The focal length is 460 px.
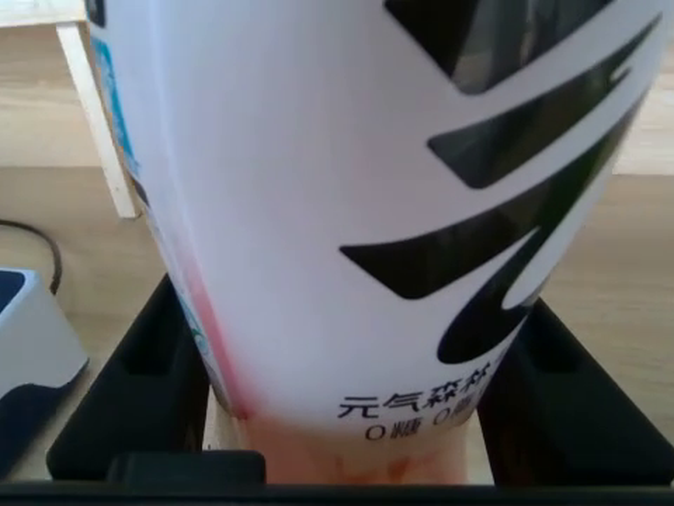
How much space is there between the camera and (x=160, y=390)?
0.252ft

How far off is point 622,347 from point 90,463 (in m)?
0.298

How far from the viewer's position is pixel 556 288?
0.330 metres

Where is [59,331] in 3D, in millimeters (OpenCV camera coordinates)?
(-142, 40, 226)

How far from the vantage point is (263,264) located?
0.192 feet

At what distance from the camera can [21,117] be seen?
0.451m

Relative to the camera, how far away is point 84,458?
0.214ft

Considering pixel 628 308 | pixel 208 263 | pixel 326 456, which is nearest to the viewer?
pixel 208 263

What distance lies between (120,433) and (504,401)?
0.227ft

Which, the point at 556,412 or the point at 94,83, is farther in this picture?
the point at 94,83

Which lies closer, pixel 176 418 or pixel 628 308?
pixel 176 418

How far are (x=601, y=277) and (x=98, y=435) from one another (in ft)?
1.142

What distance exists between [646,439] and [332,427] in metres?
0.048

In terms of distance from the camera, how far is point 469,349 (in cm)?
7.4

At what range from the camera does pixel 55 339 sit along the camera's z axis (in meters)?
0.223

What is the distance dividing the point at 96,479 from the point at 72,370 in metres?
0.207

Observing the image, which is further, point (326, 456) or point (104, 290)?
point (104, 290)

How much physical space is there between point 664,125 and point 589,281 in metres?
0.156

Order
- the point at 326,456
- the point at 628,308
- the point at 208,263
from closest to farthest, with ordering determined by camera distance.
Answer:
the point at 208,263 → the point at 326,456 → the point at 628,308

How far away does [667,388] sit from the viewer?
0.258 metres

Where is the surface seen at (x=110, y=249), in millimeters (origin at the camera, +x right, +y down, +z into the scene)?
(-192, -3, 377)

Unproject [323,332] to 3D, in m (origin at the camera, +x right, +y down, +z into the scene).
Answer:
(-0.002, 0.011, 0.066)

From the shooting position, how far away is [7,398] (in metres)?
0.197
